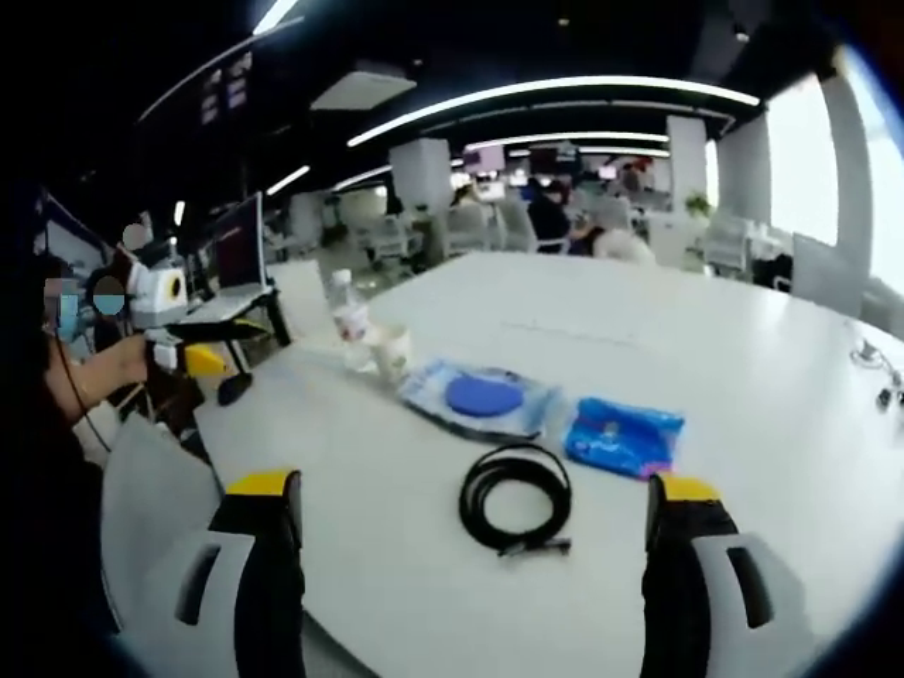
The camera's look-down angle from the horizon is 28 deg.
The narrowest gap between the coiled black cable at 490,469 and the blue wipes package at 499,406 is 1cm.
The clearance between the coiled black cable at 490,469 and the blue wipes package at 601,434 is 2cm.
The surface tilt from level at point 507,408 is 1 deg.
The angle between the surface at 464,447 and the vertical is 90 deg.
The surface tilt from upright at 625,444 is 79 deg.
